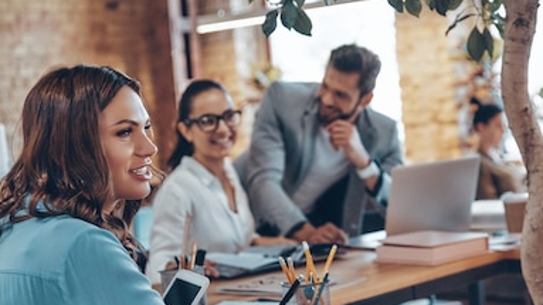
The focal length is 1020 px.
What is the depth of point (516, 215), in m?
3.61
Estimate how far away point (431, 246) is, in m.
3.20
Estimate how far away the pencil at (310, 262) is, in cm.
214.1
